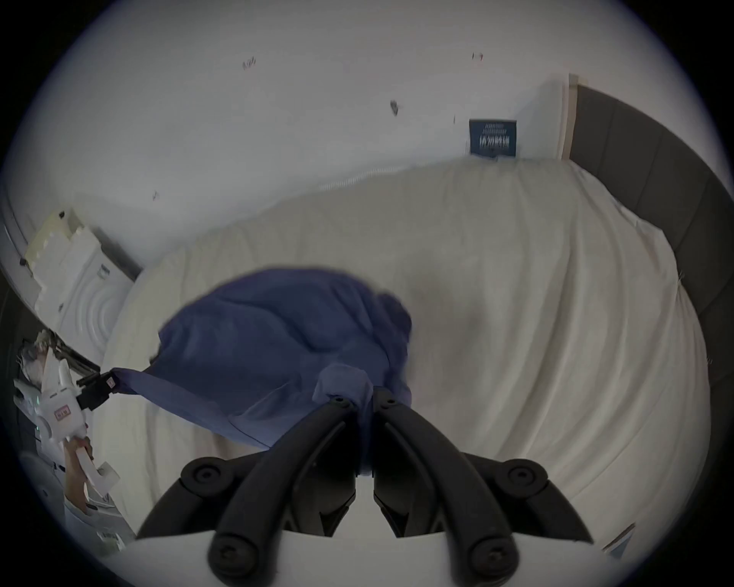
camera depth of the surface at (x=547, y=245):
248 mm.
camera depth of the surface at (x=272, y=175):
602 mm.
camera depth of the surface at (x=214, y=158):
511 mm.
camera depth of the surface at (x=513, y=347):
198 mm.
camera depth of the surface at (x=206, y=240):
553 mm.
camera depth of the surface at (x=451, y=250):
295 mm.
